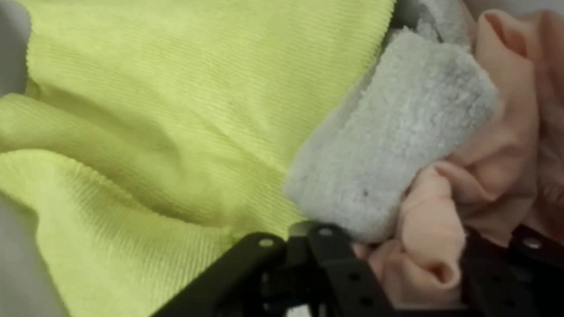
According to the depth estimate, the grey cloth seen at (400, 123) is 12.9 cm from the camera.
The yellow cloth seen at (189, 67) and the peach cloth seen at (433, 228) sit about 11.3 cm from each other.
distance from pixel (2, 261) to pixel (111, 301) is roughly 5.4 cm
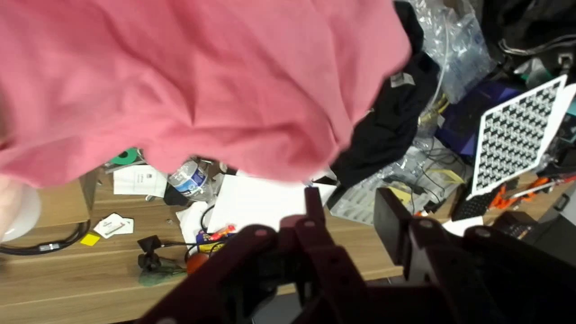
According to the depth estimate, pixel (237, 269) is 10.0 cm from the camera.
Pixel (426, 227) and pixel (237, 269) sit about 7.2 cm from each other.
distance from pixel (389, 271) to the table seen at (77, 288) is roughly 96.8 cm
